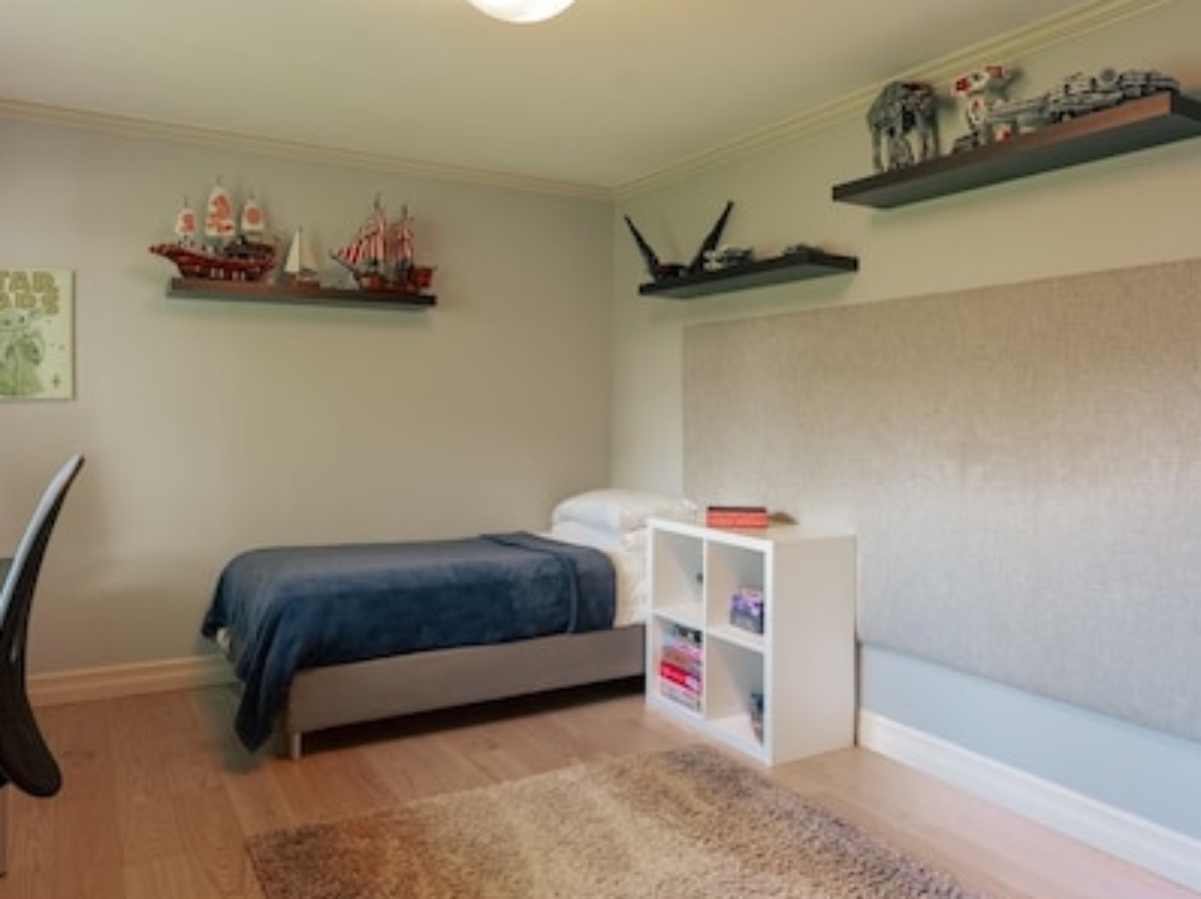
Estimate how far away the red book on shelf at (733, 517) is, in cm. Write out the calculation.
Edges: (704, 517), (770, 519)
Actual span ≈ 24.9 cm
Span in pixels = √((770 − 704)² + (519 − 517)²) = 66 px
Focal length ≈ 920 px
Depth = focal length × actual span / span in pixels = 920 × 24.9 / 66 = 347.1 cm
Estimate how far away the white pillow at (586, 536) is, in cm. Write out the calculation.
Edges: (549, 528), (625, 544)
Actual span ≈ 34.3 cm
Span in pixels = √((625 − 549)² + (544 − 528)²) = 78 px
Depth = focal length × actual span / span in pixels = 920 × 34.3 / 78 = 404.6 cm
